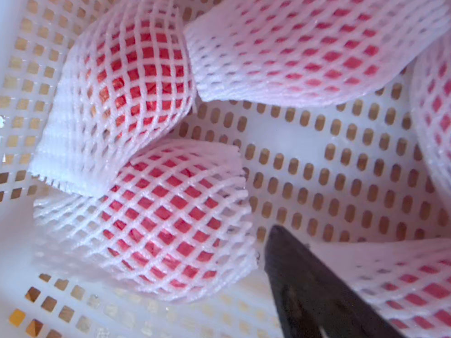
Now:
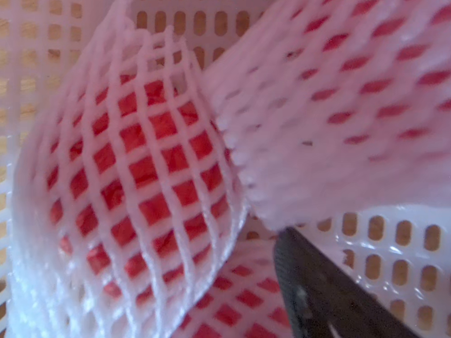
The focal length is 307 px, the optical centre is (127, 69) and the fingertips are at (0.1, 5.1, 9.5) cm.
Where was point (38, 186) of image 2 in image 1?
[91, 49]
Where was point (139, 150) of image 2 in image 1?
[147, 42]
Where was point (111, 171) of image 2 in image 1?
[132, 47]
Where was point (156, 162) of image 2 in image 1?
[154, 50]
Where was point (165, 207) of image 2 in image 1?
[154, 71]
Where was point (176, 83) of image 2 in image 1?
[171, 24]
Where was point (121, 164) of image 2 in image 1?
[138, 45]
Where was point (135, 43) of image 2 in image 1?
out of view
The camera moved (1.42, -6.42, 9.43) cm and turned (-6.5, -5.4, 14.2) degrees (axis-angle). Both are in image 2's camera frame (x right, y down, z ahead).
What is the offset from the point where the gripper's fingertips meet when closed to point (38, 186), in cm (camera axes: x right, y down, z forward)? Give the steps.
Same point in image 1: (91, 49)
Lens distortion: small
Without the rotation = (91, 49) rotated by (6.5, 5.4, -14.2) degrees = (111, 20)
Disparity in y = 20 - 186 = -166 px
Pixels from centre = 20 - 69 = -49 px
Depth = (focal length · move down - pixels from centre · move ahead) / disparity = (307 · (-6.42) - (-49) · 9.43) / (-166) = (-1970.94 - (-462.07)) / (-166) = -1508.87 / (-166) = 9.1 cm
Right of the camera ≈ -2.6 cm
Down from the camera ≈ 3.2 cm
From the fingertips = (right, down, depth) - fingertips = (-2.6, 3.2, 9.1) - (0.1, 5.1, 9.5) = (-2.7, -1.9, -0.4) cm
Would the fingertips close on that exact spot? no
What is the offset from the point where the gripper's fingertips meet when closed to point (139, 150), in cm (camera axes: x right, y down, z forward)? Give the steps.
Same point in image 1: (147, 42)
Lens distortion: small
Without the rotation = (147, 42) rotated by (6.5, 5.4, -14.2) degrees = (165, -2)
Disparity in y = -2 - 150 = -152 px
Pixels from centre = -2 - 69 = -71 px
Depth = (focal length · move down - pixels from centre · move ahead) / disparity = (307 · (-6.42) - (-71) · 9.43) / (-152) = (-1970.94 - (-669.53)) / (-152) = -1301.41 / (-152) = 8.6 cm
Right of the camera ≈ 0.3 cm
Down from the camera ≈ 2.1 cm
From the fingertips = (right, down, depth) - fingertips = (0.3, 2.1, 8.6) - (0.1, 5.1, 9.5) = (0.2, -3.0, -0.9) cm
Would the fingertips close on that exact spot? no
